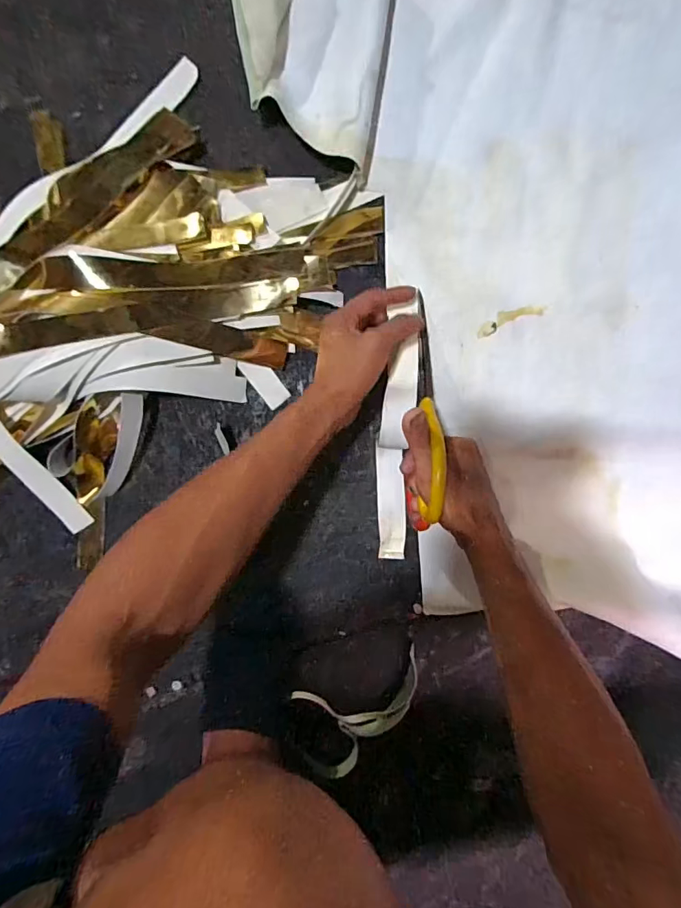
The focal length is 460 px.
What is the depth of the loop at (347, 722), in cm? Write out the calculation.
Opposite edges: (293, 745), (415, 694)
Physical span ≈ 14.6 cm
Span in pixels = √((415 − 293)² + (745 − 694)²) = 132 px
Depth = focal length × physical span ÷ span in pixels = 460 × 14.6 ÷ 132 = 50.9 cm
